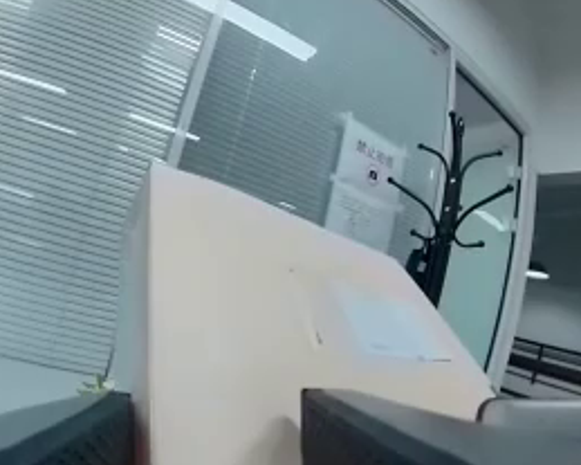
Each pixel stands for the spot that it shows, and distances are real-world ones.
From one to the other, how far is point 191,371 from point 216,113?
2.930 ft

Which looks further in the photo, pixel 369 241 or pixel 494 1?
pixel 494 1

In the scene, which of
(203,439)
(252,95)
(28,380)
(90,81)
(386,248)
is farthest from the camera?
(386,248)

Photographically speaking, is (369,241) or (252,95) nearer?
(252,95)

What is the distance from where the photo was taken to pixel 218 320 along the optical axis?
0.120 metres

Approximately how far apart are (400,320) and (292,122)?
0.930 m

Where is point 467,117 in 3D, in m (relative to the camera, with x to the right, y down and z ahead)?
(0.918, -0.566, 1.644)

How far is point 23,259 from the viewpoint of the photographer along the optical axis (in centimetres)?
63.5

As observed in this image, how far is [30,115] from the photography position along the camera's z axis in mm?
625

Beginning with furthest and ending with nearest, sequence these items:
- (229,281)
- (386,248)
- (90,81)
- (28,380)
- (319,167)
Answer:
(386,248)
(319,167)
(90,81)
(28,380)
(229,281)

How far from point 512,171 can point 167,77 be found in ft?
6.549

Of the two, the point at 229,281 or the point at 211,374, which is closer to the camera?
the point at 211,374

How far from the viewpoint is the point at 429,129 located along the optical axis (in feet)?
4.549

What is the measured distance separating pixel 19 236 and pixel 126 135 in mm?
368

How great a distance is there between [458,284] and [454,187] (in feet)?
2.534

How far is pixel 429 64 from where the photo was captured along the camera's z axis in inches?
55.28

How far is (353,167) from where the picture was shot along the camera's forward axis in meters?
1.144

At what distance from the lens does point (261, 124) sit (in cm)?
97.1

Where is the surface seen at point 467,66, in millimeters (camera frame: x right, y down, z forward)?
(920, -813, 1568)

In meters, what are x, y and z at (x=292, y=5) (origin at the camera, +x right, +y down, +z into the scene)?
(0.036, -0.764, 1.023)

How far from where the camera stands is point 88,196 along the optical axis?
0.717 metres

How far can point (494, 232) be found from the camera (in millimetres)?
1781

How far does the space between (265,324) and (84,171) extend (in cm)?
77.6
